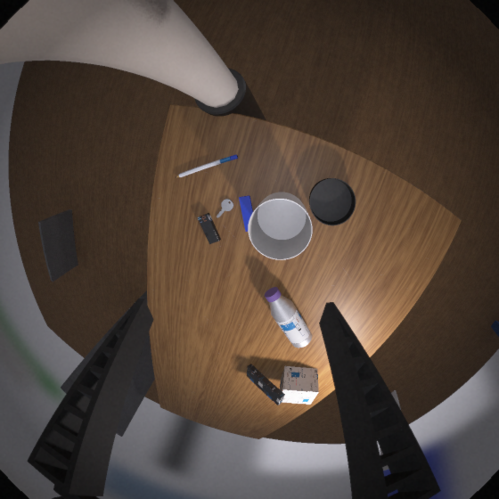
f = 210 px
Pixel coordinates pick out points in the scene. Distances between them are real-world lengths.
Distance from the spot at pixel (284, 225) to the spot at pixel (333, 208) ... 9.1 centimetres
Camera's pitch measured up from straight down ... 26°
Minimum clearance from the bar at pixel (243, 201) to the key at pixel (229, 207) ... 1.3 centimetres
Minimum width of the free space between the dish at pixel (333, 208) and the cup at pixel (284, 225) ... 0.7 centimetres
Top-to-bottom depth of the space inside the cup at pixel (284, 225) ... 7.6 centimetres
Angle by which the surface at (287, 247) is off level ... 89°
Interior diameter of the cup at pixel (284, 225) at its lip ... 8.7 centimetres
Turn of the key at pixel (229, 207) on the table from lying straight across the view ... 40°
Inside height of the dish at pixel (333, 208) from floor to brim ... 1.8 centimetres
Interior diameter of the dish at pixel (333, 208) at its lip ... 7.5 centimetres
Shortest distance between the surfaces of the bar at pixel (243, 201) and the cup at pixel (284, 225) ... 0.6 centimetres
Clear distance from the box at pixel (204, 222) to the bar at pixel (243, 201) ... 5.2 centimetres
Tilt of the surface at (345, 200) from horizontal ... 0°
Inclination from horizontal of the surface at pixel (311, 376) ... 90°
